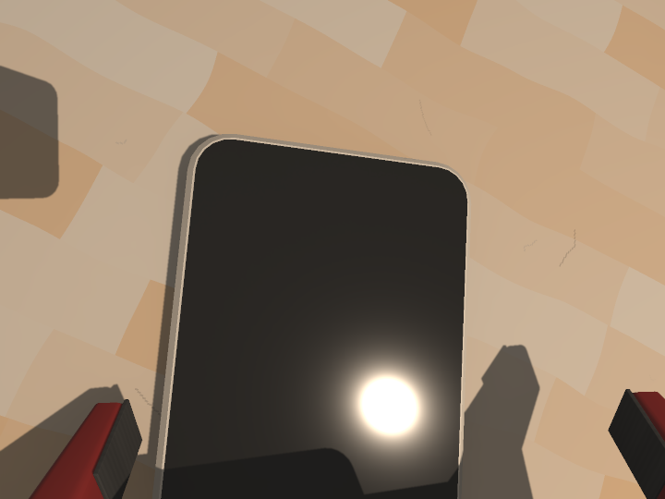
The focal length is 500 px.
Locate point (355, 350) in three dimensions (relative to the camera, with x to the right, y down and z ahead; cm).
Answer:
(0.6, 2.5, 12.5)

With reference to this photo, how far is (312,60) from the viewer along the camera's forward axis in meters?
0.139

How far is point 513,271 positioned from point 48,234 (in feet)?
0.406

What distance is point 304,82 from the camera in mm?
138

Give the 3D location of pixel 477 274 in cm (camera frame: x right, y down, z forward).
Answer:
(4.1, 0.7, 14.3)

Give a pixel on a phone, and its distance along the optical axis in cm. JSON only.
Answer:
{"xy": [316, 326], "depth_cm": 12.3}

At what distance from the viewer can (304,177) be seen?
0.127 meters

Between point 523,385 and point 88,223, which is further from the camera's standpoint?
point 523,385

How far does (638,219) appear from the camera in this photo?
15.7 cm

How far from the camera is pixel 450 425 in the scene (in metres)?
0.128

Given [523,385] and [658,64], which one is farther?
[658,64]

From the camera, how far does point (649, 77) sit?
16.5cm

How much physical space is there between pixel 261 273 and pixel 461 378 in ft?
0.190

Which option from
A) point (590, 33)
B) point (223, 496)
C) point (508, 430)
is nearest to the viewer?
point (223, 496)

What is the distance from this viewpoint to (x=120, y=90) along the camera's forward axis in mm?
127

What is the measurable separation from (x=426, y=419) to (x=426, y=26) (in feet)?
0.364

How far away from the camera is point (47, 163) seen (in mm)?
122

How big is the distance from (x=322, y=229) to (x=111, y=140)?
0.057 meters
